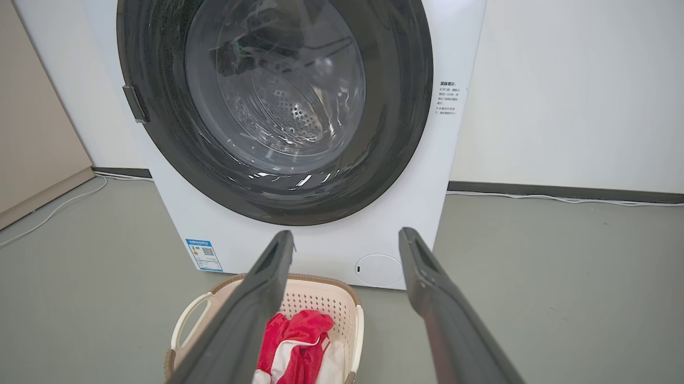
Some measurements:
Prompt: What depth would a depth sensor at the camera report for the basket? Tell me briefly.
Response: It's roughly 54.5 cm from the lens.

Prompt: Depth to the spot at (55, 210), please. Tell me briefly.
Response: Roughly 106.9 cm from the viewpoint.

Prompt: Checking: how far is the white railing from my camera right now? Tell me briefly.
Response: There isn't a white railing in this view.

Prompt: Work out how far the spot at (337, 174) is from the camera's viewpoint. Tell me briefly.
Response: The spot at (337, 174) sits about 48.3 cm away.

